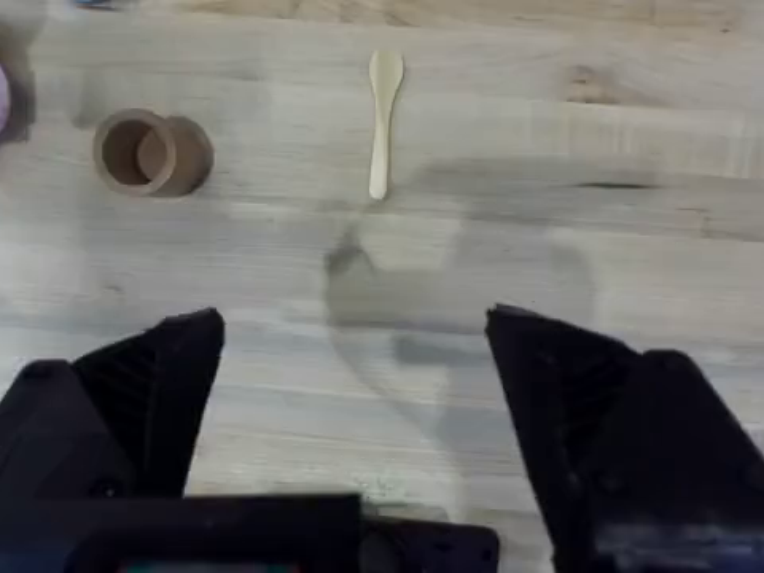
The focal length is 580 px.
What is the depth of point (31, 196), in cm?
45.4
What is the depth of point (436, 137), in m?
0.433
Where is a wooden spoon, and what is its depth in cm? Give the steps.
Position in the image: (387, 62)
Edge pixels: (386, 51), (386, 194)
Size in the image = 194 − 51 = 143 px
Physical size ≈ 10.4 cm
Depth = focal length × physical size ÷ size in the image = 580 × 10.4 ÷ 143 = 42.2 cm
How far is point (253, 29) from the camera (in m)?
0.430
